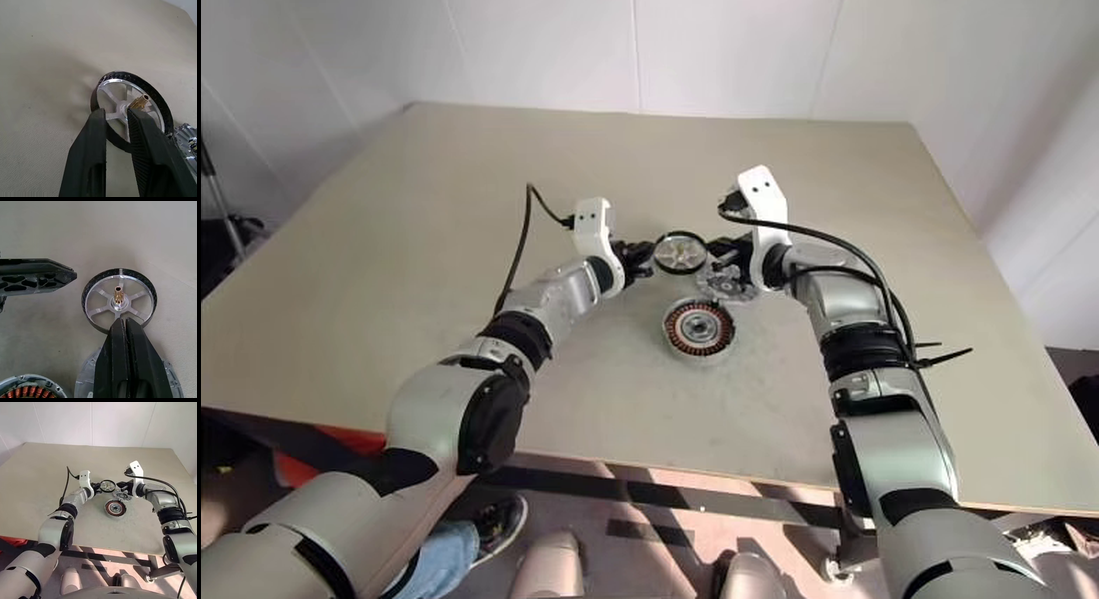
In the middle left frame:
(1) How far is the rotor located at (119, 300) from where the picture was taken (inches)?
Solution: 7.3 in
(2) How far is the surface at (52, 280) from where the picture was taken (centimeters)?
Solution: 15.3 cm
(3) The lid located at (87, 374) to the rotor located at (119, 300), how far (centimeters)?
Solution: 8.7 cm
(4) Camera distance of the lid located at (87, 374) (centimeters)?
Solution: 13.5 cm
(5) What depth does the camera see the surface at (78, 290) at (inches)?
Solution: 8.6 in
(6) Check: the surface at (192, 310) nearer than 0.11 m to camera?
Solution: no
